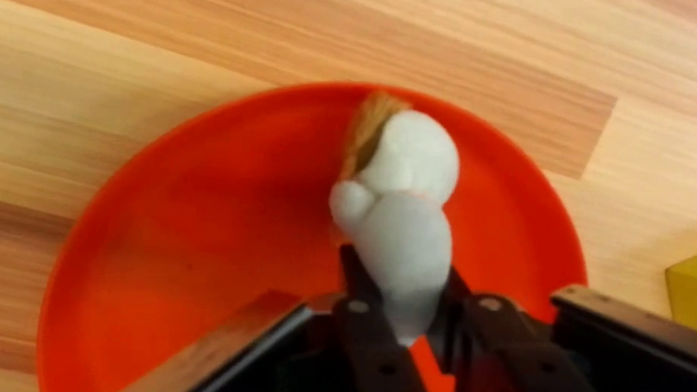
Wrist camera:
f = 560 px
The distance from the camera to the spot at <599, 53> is 0.197 meters.
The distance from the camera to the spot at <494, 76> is 0.192 meters.
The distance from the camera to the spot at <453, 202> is 0.198 meters.
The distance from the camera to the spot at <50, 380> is 0.169 meters.
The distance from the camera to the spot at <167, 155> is 0.167 meters.
